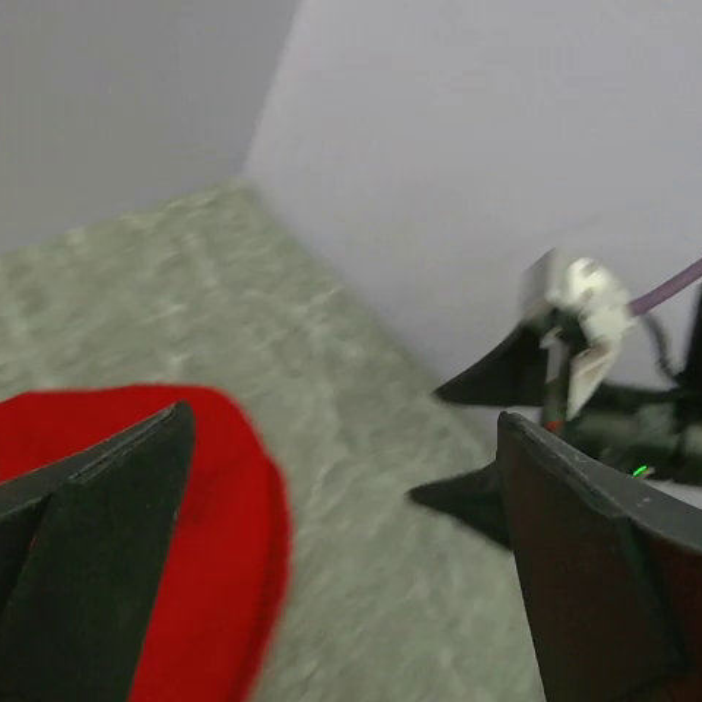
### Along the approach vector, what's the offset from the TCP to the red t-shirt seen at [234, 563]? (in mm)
about 90 millimetres

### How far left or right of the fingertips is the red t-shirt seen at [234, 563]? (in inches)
left 4.3 inches

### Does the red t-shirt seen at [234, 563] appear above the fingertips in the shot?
no

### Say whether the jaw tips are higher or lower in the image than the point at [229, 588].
higher

